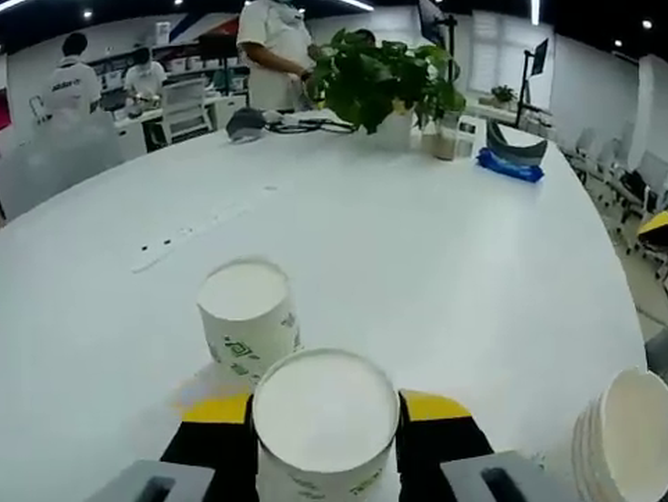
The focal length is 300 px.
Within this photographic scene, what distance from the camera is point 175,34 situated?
3662 millimetres

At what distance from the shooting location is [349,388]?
3.72 inches

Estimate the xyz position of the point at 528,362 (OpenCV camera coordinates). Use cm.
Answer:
(17.0, 9.5, 20.1)

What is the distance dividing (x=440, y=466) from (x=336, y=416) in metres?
0.04

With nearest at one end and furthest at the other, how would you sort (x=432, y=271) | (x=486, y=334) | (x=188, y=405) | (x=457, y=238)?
(x=188, y=405)
(x=486, y=334)
(x=432, y=271)
(x=457, y=238)

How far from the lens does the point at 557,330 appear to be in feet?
0.74

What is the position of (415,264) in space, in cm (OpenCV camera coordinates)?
(9.0, 1.5, 31.5)

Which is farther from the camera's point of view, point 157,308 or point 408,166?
point 408,166

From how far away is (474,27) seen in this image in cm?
380.5

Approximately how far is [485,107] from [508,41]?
8.172 feet

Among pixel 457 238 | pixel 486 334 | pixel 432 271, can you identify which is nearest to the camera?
pixel 486 334

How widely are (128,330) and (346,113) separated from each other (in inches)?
25.27

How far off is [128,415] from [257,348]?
0.13 meters

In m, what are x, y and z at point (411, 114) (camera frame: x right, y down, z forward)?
(0.196, -0.339, 0.661)

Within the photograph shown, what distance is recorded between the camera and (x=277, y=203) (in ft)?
1.42

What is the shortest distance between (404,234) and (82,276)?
1.408ft

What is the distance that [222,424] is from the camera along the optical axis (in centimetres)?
8.0

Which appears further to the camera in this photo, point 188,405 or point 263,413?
point 188,405

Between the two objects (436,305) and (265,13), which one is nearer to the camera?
(436,305)

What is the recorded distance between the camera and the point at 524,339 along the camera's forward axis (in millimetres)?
222

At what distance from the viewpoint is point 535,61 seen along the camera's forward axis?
1883 millimetres

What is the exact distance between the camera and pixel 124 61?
3.04 meters

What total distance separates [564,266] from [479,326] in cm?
20.7
